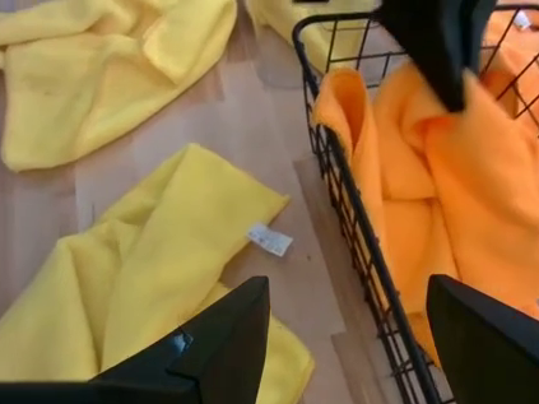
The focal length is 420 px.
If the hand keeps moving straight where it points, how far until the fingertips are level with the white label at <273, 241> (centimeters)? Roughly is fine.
19 cm ahead.

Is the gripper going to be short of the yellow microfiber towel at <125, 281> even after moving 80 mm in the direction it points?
Yep

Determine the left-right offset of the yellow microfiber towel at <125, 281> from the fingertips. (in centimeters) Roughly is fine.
From here, 14 cm left.

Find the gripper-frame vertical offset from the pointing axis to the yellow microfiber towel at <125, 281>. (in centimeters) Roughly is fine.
Move the gripper 7 cm down.

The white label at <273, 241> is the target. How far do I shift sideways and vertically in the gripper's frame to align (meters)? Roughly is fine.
The gripper should go 0.05 m left and 0.07 m down.

